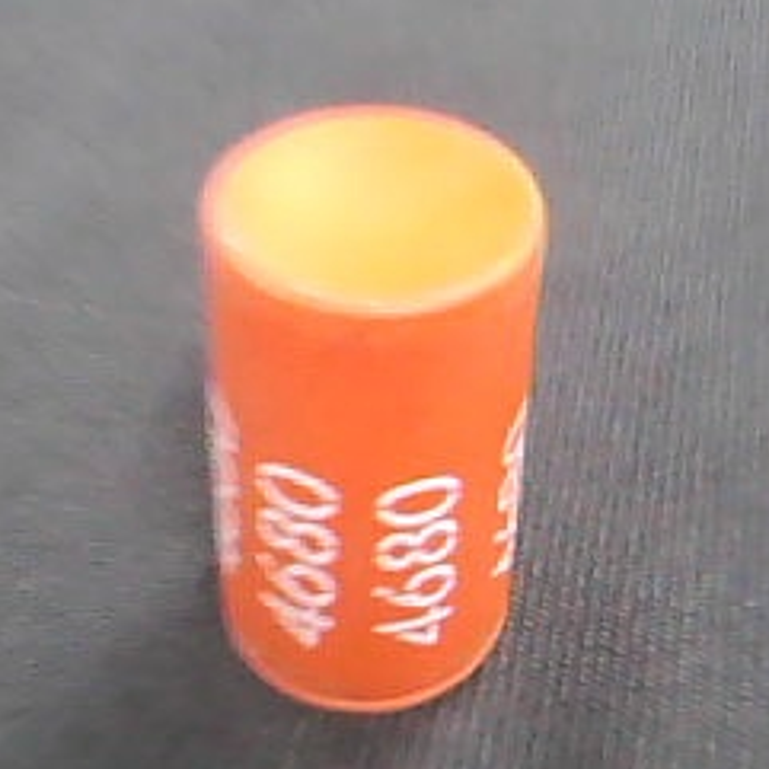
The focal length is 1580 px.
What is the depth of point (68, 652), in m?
0.225
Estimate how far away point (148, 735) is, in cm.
21.6
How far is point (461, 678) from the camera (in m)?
0.223
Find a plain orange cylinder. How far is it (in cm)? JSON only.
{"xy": [371, 231], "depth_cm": 19.4}
